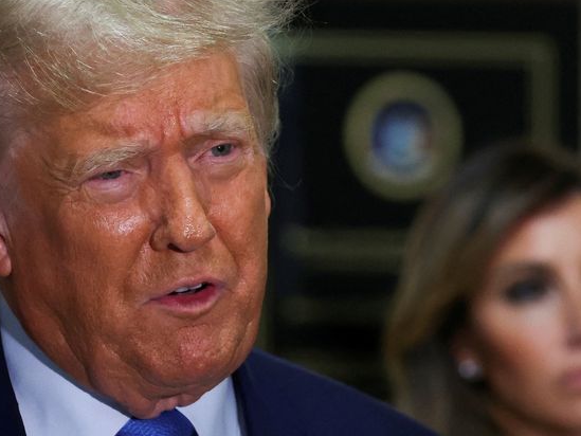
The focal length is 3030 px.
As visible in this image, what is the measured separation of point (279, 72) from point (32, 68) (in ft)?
1.77

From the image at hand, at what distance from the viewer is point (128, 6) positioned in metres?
3.05

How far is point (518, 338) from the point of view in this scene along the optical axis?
6.16 meters

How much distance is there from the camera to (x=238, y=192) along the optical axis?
3.21 metres

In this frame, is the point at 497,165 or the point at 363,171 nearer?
the point at 497,165

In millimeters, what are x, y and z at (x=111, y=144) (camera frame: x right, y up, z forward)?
(-180, 74, 3050)

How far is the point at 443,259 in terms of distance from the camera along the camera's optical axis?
644 cm

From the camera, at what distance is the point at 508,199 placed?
6.38m

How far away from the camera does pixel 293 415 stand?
12.1 ft

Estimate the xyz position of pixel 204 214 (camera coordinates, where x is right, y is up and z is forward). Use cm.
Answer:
(-9, 0, 311)

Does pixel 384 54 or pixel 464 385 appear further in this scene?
pixel 384 54

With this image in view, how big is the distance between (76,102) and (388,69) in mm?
9623

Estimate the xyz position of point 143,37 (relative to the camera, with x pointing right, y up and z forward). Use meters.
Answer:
(-0.15, 0.18, 3.05)

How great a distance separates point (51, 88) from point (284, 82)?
2.79ft

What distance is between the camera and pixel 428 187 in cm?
1265

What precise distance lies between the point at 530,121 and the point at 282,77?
8883 millimetres

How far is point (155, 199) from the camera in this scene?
3095 millimetres

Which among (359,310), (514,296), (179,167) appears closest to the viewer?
(179,167)

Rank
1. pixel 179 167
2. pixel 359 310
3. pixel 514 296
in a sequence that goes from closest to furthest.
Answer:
pixel 179 167
pixel 514 296
pixel 359 310

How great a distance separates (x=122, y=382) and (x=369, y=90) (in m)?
9.43

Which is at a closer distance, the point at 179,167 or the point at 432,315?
the point at 179,167

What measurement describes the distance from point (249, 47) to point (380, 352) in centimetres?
920

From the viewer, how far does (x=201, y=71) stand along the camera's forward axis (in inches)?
123
